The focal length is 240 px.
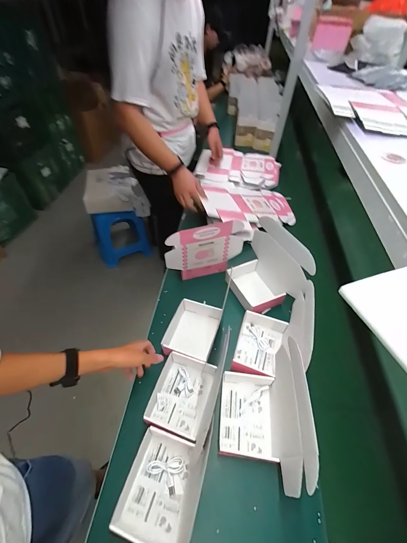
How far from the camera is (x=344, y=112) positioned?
57.9 cm

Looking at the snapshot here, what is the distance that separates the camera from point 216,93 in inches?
74.57

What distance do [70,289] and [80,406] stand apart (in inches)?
40.07

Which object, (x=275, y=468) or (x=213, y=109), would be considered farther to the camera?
(x=213, y=109)

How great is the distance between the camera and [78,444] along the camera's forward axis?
948mm

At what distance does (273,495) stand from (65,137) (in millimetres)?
2546

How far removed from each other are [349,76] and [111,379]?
1492 millimetres

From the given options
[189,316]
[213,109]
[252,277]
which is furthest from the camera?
[213,109]

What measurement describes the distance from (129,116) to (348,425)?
116.7 centimetres

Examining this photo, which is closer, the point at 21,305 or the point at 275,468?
the point at 275,468

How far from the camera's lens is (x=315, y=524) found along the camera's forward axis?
18.05 inches

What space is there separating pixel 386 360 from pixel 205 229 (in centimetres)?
58.3

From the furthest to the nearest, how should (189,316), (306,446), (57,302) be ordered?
1. (57,302)
2. (189,316)
3. (306,446)

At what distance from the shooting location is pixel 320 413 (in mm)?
661

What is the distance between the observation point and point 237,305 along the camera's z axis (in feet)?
2.379

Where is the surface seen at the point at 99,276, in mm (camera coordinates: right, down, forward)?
(-762, 34, 1789)

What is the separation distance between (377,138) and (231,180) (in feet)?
2.276

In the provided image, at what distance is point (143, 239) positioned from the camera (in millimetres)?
1636

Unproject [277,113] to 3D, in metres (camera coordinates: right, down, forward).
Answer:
(0.380, -0.813, 1.252)

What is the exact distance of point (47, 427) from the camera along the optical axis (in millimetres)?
933

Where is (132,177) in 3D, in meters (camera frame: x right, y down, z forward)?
(-0.456, -0.606, 1.566)

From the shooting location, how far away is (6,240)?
1.556 meters

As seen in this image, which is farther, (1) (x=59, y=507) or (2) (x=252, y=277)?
(2) (x=252, y=277)
